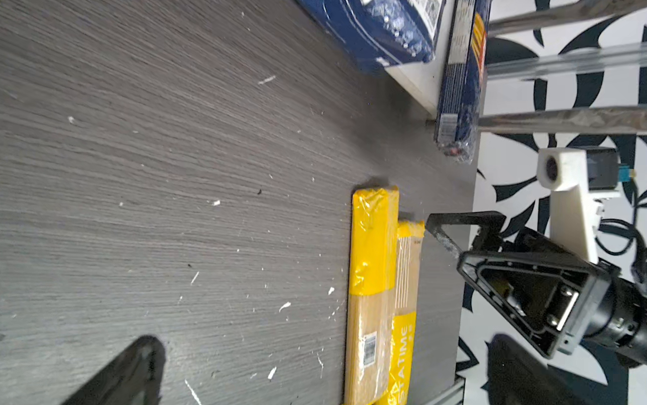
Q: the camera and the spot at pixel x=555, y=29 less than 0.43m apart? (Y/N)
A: N
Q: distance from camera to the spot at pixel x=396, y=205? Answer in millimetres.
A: I'd estimate 468mm.
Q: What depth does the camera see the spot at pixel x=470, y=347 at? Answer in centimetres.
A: Somewhere near 85.6cm.
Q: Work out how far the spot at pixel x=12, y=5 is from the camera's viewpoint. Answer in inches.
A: About 6.7in from the camera.
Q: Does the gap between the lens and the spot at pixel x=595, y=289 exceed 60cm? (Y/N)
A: N
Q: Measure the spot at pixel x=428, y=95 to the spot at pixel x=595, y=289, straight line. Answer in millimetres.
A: It comes to 281mm.
